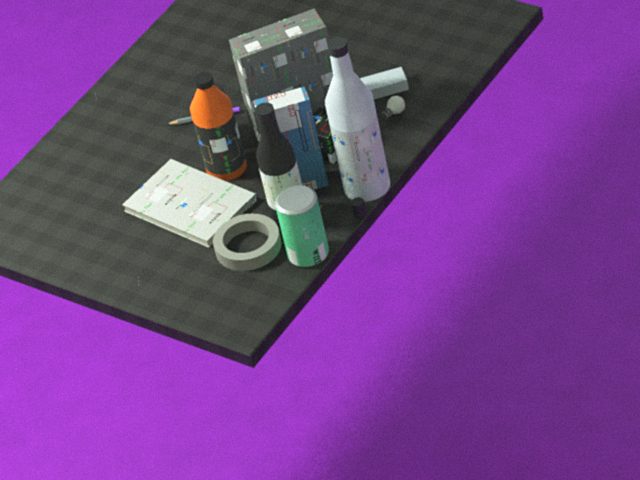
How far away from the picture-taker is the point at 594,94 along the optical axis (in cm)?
549.7

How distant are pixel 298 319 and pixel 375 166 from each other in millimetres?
1072

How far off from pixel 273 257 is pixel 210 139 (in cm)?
23.9

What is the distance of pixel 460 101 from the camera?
430.7 centimetres

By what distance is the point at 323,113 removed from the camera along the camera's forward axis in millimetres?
4254

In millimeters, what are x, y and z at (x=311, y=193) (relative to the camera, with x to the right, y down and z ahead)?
(-13, -73, 4018)

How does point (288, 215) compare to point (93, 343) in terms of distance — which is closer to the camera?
point (288, 215)

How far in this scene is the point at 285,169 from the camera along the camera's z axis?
406.8cm

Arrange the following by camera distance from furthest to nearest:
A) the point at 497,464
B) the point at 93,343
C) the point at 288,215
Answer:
the point at 93,343 > the point at 497,464 > the point at 288,215

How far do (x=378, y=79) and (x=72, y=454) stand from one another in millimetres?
1102

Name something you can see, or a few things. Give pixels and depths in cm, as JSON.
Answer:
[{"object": "bulb", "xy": [394, 106], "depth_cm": 429.1}, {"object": "can", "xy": [302, 226], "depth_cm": 401.3}]

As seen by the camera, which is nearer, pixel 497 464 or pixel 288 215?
pixel 288 215

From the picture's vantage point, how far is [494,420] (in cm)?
486.5

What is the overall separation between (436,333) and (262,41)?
3.469 feet

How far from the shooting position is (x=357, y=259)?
17.223 ft

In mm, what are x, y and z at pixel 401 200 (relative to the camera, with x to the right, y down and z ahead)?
(170, -82, 5357)

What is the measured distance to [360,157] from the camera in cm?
410.1

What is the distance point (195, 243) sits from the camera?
4162mm
